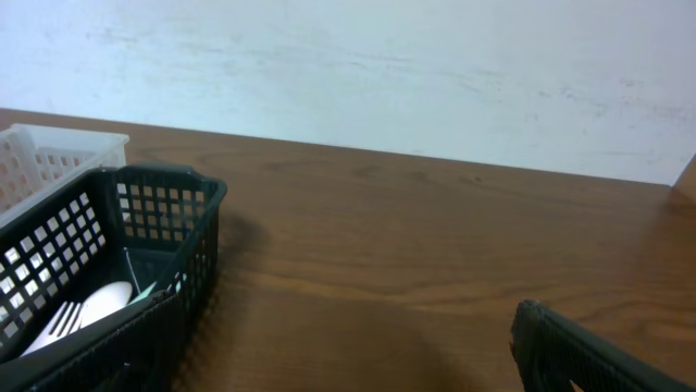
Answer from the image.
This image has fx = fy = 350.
- side offset from the fingertips to the white fork: Left by 213 millimeters.
- lateral gap from the gripper to the black basket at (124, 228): Left by 214 millimeters.
- the white fork distance to camera: 264 millimeters.
- forward gap from the fingertips along the gripper's pointing direction to the black basket: 220 millimeters.
